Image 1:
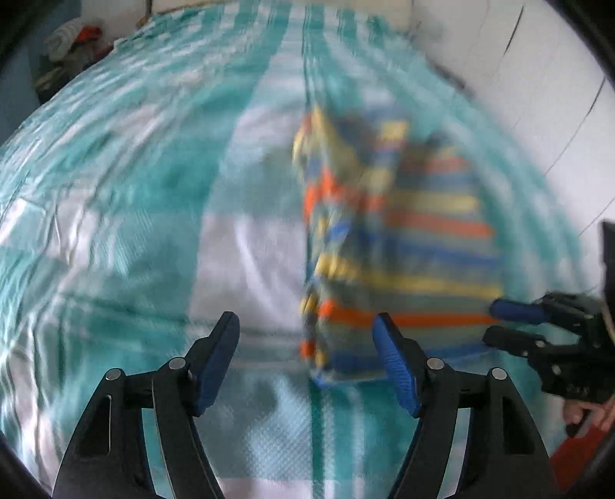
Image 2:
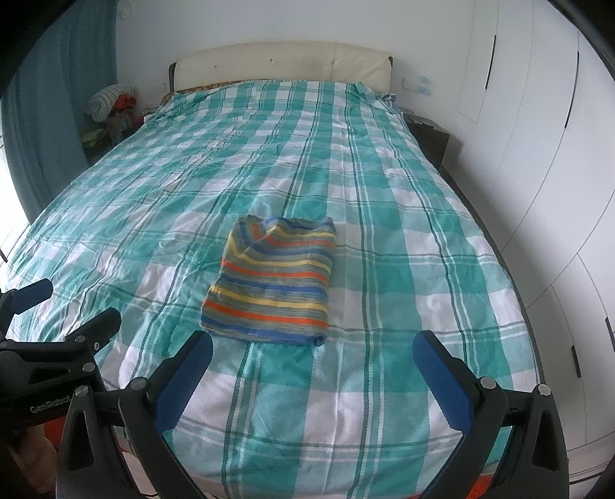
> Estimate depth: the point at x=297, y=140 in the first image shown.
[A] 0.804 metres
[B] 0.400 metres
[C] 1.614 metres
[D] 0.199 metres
D
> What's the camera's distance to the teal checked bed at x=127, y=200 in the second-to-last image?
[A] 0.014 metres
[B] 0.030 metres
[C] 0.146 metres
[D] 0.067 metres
C
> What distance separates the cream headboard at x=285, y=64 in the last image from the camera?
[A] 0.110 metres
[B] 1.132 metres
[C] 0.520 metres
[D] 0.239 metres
B
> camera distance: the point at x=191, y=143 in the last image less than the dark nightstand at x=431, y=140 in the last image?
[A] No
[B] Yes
B
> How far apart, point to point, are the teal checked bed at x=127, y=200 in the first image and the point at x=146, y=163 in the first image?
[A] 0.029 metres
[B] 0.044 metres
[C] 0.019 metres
B
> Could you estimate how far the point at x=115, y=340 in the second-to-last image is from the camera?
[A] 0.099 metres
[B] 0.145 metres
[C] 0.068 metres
A
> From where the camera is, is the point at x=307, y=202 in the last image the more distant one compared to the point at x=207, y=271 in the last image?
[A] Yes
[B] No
A
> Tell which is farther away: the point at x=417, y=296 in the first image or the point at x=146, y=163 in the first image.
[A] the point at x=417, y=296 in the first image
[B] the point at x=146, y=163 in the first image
B
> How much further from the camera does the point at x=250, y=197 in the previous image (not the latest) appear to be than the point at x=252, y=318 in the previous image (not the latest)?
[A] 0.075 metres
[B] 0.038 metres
B
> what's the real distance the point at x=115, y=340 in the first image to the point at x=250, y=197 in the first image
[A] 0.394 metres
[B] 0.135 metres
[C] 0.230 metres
B
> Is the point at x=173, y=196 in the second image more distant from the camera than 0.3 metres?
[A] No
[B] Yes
B
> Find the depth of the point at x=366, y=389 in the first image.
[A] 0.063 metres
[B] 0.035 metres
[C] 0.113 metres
C
